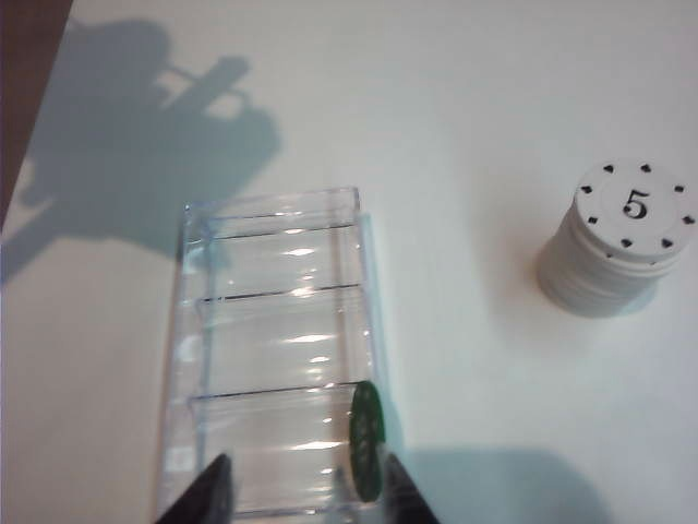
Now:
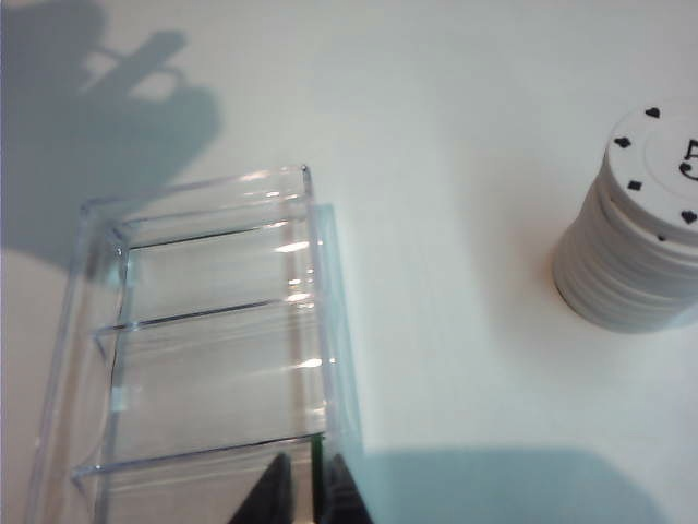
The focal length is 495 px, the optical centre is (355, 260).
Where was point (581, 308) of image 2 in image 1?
[556, 301]
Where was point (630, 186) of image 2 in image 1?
[590, 220]
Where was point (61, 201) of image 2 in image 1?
[155, 198]
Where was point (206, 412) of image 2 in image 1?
[277, 363]
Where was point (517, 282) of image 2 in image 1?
[510, 279]
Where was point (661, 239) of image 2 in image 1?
[608, 256]
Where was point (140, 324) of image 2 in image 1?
[226, 298]
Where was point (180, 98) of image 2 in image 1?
[247, 117]
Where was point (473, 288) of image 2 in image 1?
[477, 283]
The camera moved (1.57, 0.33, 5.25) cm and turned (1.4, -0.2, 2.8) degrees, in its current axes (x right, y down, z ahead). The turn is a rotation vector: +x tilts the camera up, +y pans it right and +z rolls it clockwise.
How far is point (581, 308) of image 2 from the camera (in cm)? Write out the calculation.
Match in image 1: (556, 301)
Lens distortion: small
With the camera's turn undone = (556, 301) rotated by (-1.4, 0.2, -2.8) degrees = (561, 303)
Parallax in x = 561 − 581 = -20 px
Pixels from centre = 561 − 355 = 206 px
Depth = (focal length × move right − pixels from centre × move ahead) ÷ parallax = (495 × 1.57 − 206 × 5.25) ÷ (-20) = (777.15 − 1081.5) ÷ (-20) = -304.35 ÷ (-20) = 15.2 cm
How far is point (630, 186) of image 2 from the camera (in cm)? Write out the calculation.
Match in image 1: (590, 220)
Lens distortion: small
With the camera's turn undone = (590, 220) rotated by (-1.4, 0.2, -2.8) degrees = (590, 221)
Parallax in x = 590 − 630 = -40 px
Pixels from centre = 590 − 355 = 235 px
Depth = (focal length × move right − pixels from centre × move ahead) ÷ parallax = (495 × 1.57 − 235 × 5.25) ÷ (-40) = (777.15 − 1233.75) ÷ (-40) = -456.6 ÷ (-40) = 11.4 cm
